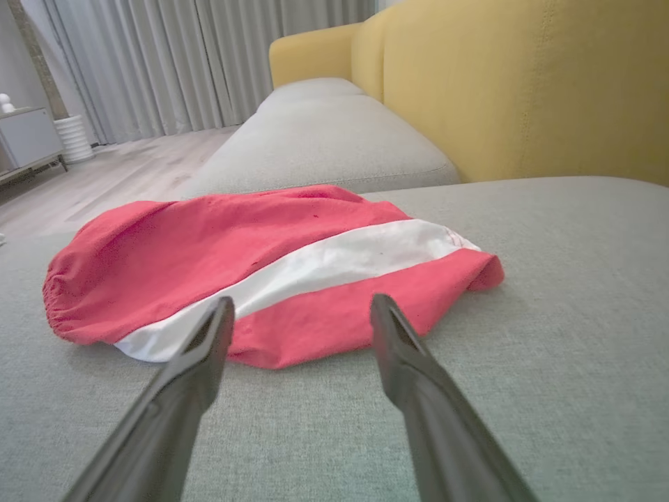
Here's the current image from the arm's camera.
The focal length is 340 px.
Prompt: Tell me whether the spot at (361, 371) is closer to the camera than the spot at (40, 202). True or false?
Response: True.

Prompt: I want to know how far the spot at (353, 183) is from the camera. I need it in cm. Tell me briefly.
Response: I'd estimate 64.5 centimetres.

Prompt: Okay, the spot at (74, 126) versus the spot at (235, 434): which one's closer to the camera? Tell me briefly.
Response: The spot at (235, 434) is the nearer one.

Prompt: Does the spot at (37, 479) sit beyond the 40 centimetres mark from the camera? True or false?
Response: False.

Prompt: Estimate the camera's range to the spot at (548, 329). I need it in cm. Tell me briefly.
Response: Roughly 21.4 centimetres.

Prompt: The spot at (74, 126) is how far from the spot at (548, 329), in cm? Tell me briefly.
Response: Just about 361.3 centimetres.

